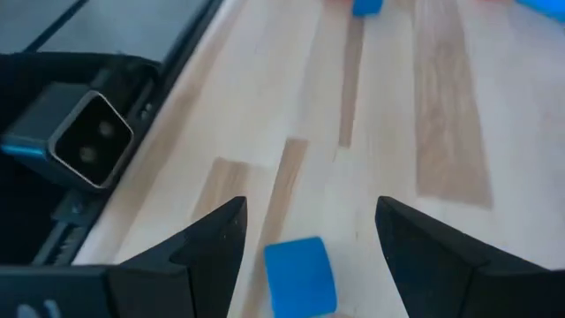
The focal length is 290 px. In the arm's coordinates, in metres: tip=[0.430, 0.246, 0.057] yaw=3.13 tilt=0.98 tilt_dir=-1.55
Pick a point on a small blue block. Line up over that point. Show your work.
Small blue block: pixel (297, 261)
Going straight down, the gripper lands at: (309, 249)
Error right in the picture ~ -0.007 m
Error up in the picture ~ -0.006 m
Picture right, in the arm's axes = (cos(yaw), sin(yaw)) = (cos(3.13), sin(3.13)) = (-1.000, 0.012)
Picture up, in the arm's axes = (-sin(yaw), cos(yaw)) = (-0.012, -1.000)
Move = error right * picture right + error up * picture up = -0.007 * (-1.000, 0.012) + (-0.006) * (-0.012, -1.000) = (0.007, 0.006) m
Goal = tip + move = (0.430, 0.246) + (0.007, 0.006) = (0.437, 0.252) m
Length of the move = sqrt(0.007**2 + 0.006**2) = 0.009 m
Lined up before moving (within 0.02 m)? 0.009 < 0.02, so yes
